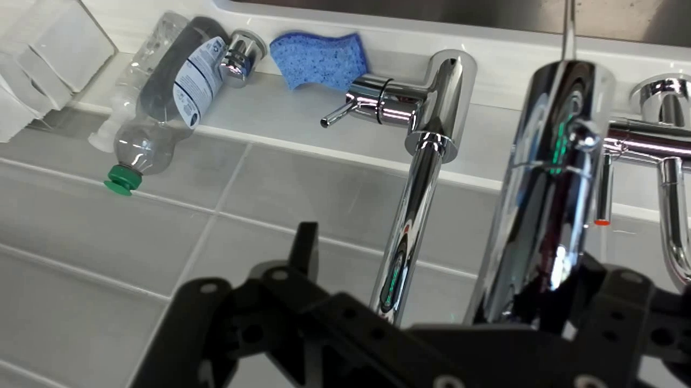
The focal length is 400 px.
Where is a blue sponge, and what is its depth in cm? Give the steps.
Position in the image: (315, 58)
Endpoints: (274, 61), (367, 62)
Size in pixels = √((367 - 274)² + (62 - 61)²) = 93 px
Actual size ≈ 11.0 cm
Depth = focal length × actual size / size in pixels = 400 × 11.0 / 93 = 47.3 cm
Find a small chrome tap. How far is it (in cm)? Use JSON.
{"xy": [423, 108], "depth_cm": 39.1}
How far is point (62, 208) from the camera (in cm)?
47.8
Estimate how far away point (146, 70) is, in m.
0.478
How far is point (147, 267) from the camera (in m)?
0.428
